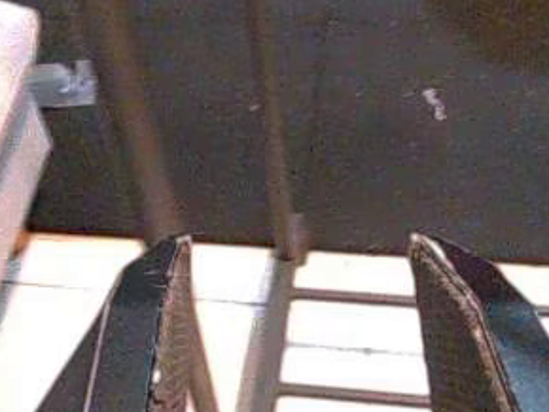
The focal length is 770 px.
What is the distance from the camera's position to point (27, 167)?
82.0 cm

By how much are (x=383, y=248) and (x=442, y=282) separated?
881 millimetres

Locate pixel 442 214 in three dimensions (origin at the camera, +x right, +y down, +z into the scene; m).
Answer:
(0.213, 0.009, 0.997)

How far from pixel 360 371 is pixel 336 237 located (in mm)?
186

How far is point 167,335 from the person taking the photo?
3.47 inches

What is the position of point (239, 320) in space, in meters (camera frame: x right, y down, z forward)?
(-0.042, 0.134, 0.918)

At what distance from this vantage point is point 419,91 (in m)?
1.132

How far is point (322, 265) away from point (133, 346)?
884 millimetres

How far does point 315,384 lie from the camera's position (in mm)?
857

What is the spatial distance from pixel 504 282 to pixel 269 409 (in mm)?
773

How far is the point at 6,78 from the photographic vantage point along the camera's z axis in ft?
2.370

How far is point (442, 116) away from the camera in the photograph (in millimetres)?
1100

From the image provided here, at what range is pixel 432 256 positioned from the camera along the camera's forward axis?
10.4cm

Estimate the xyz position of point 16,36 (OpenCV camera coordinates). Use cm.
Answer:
(-26.3, -17.2, 75.9)

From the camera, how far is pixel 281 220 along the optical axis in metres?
0.856

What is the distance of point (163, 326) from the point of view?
3.44 inches

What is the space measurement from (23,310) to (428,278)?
90.2 centimetres
